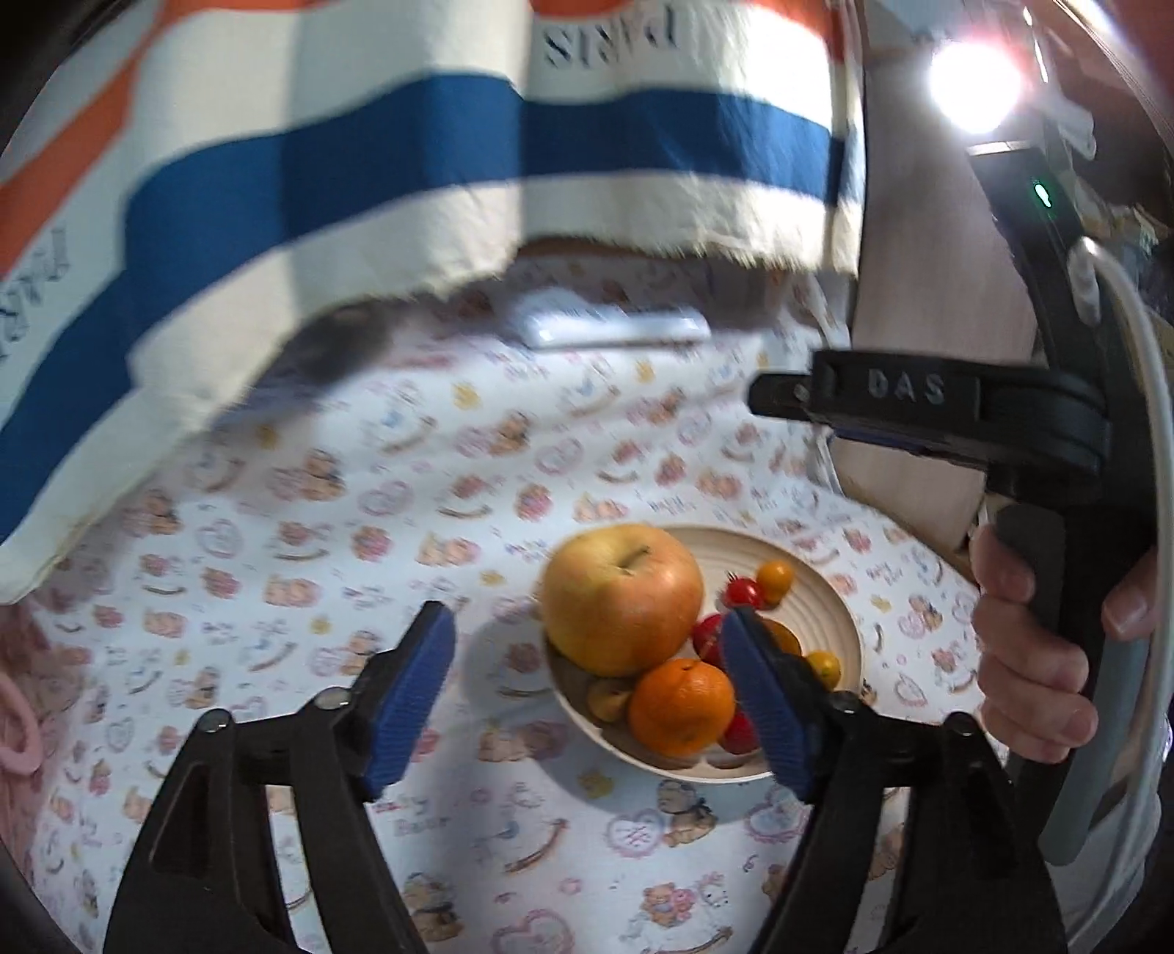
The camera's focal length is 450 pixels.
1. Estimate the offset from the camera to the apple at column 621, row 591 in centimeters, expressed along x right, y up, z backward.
(1.7, -4.7, -20.4)
